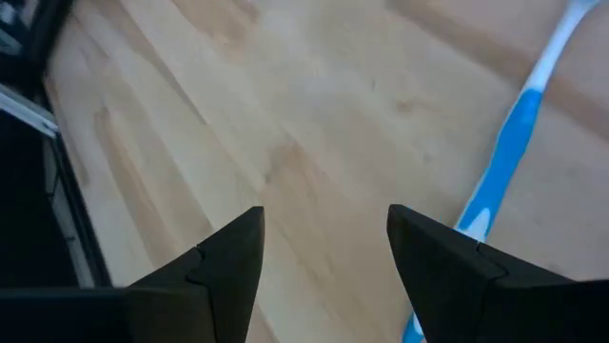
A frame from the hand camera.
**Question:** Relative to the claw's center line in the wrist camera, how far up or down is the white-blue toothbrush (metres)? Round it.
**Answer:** down 0.01 metres

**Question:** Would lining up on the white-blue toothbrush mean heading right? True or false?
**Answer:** true

